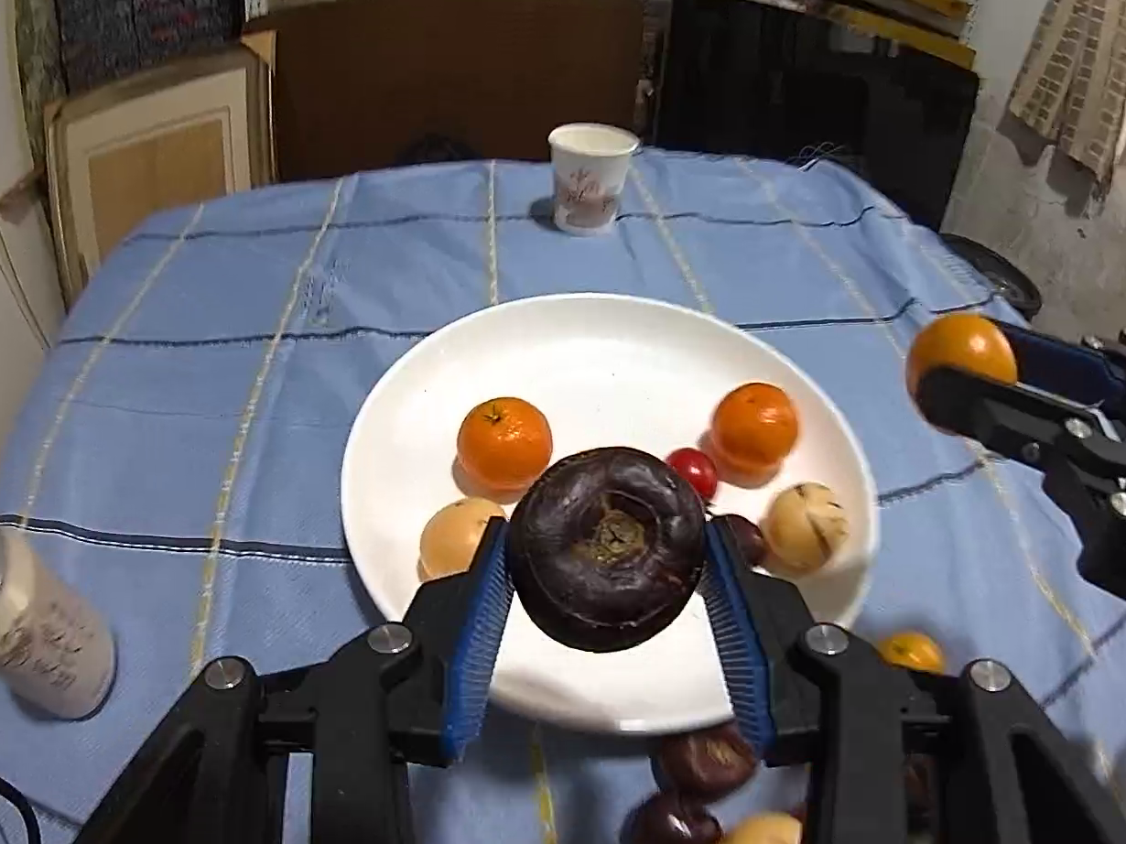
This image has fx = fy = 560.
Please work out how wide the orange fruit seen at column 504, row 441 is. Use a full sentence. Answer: Width-wise, the orange fruit seen at column 504, row 441 comes in at 44 mm.
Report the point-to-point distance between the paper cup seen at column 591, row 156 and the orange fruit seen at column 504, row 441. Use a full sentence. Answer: The distance of the paper cup seen at column 591, row 156 from the orange fruit seen at column 504, row 441 is about 270 mm.
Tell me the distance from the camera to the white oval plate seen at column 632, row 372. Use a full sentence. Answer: The distance between the lens and the white oval plate seen at column 632, row 372 is 343 mm.
